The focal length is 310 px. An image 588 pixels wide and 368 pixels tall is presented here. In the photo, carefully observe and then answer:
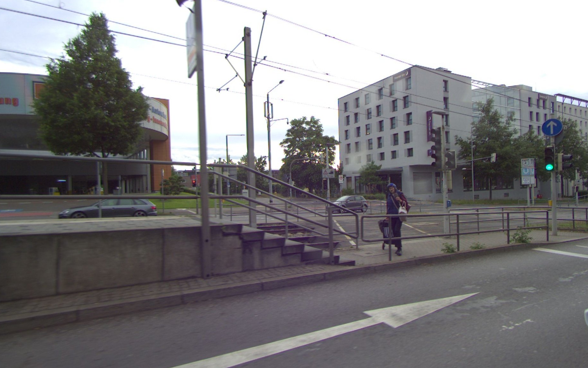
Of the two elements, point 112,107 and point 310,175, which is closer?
point 112,107

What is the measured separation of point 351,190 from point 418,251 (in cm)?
4663

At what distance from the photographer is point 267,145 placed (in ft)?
101

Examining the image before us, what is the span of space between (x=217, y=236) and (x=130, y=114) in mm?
21483

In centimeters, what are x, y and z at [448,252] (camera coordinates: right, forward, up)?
(333, 676, -143)

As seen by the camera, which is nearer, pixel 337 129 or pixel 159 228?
pixel 159 228

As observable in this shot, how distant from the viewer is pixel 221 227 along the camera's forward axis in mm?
4880

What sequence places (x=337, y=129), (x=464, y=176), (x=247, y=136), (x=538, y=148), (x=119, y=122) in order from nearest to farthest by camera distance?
1. (x=247, y=136)
2. (x=119, y=122)
3. (x=464, y=176)
4. (x=538, y=148)
5. (x=337, y=129)

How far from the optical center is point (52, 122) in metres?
20.6

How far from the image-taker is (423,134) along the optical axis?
5172 cm

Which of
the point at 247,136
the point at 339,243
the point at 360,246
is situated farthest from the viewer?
the point at 247,136

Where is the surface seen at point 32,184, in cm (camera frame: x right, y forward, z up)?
(-6528, 7886, -2)

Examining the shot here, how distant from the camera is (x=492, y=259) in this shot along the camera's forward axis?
6583 mm

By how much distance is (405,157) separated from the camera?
2086 inches

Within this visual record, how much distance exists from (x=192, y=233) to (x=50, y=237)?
65.8 inches

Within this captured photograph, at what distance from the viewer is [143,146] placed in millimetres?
72947

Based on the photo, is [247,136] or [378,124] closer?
[247,136]

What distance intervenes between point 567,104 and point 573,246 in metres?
93.2

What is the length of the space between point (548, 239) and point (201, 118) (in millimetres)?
10369

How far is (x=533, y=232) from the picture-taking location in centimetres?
1096

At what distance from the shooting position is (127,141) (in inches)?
910

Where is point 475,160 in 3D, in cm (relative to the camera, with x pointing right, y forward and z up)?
(2768, 4775, 340)

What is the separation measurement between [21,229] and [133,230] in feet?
4.68
